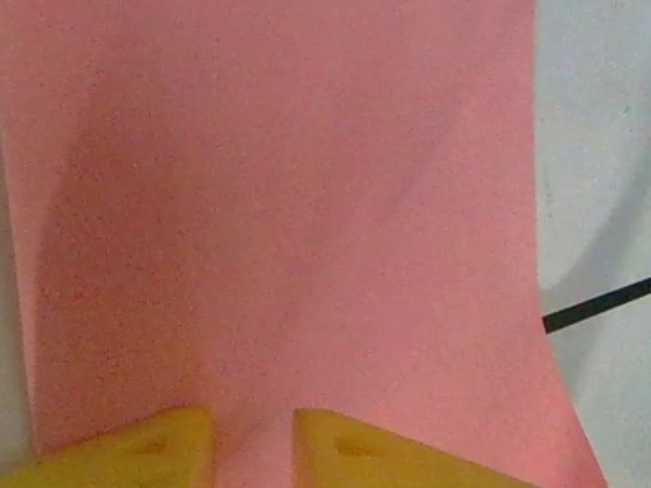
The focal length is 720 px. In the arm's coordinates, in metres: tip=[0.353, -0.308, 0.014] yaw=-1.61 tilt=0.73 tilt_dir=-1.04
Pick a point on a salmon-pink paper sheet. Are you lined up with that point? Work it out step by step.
Salmon-pink paper sheet: pixel (263, 35)
Going straight down, the gripper lands at: (232, 432)
Offset right in the image ≈ 0.004 m
Offset up in the image ≈ 0.053 m
Image right, in the arm's axes = (cos(yaw), sin(yaw)) = (cos(-1.61), sin(-1.61)) = (-0.039, -0.999)
Image up, in the arm's axes = (-sin(yaw), cos(yaw)) = (0.999, -0.039)
Move = offset right × image right + offset up × image up = 0.004 × (-0.039, -0.999) + 0.053 × (0.999, -0.039) = (0.053, -0.006) m
Target = tip + move = (0.353, -0.308) + (0.053, -0.006) = (0.406, -0.314) m
Length of the move = √(0.053² + (-0.006)²) = 0.053 m
Lined up (within 0.02 m)? 0.053 ≥ 0.02, so no
